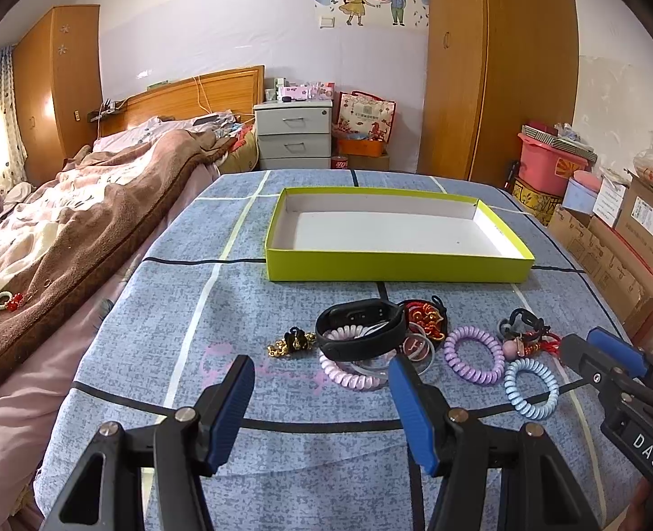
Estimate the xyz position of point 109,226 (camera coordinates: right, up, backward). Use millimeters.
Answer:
(-471, 98, -464)

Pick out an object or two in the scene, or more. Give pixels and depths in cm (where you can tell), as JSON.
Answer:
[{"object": "pink coil bracelet", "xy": [347, 373]}, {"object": "shallow yellow-green box", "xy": [396, 265], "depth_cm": 23.7}]

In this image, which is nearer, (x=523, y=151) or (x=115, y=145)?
(x=523, y=151)

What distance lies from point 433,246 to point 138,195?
0.718m

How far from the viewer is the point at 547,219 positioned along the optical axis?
91.2 centimetres

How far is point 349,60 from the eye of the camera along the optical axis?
4.678 ft

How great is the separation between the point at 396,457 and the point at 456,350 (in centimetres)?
9.8

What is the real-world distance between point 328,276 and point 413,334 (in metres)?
0.093

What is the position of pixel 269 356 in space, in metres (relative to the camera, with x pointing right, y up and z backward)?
(-0.040, -0.064, -0.186)

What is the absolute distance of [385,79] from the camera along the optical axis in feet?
4.893

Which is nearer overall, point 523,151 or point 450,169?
point 523,151

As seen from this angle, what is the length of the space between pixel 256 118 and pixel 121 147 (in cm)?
95.8

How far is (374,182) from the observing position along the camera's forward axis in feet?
1.484

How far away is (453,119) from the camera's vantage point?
3.717ft

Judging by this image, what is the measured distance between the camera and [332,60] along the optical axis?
142.9 cm

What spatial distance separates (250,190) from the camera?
1.393 feet

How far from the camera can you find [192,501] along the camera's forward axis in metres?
0.038

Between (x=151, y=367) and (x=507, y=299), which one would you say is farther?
(x=507, y=299)
